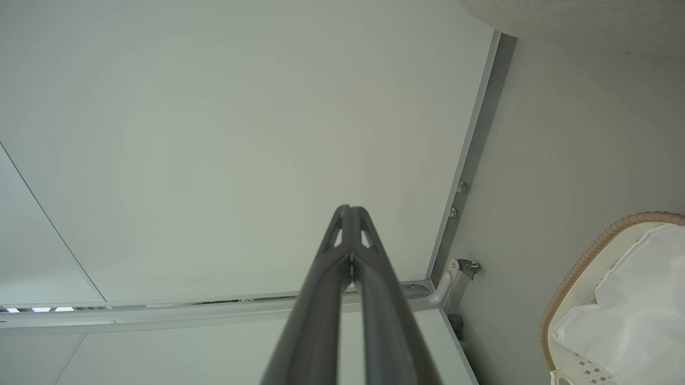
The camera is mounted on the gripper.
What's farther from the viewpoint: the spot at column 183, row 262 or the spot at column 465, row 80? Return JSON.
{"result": "spot at column 183, row 262"}

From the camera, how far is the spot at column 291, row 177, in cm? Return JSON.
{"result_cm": 73.0}

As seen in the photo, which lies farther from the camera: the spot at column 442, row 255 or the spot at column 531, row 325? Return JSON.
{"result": "spot at column 442, row 255"}

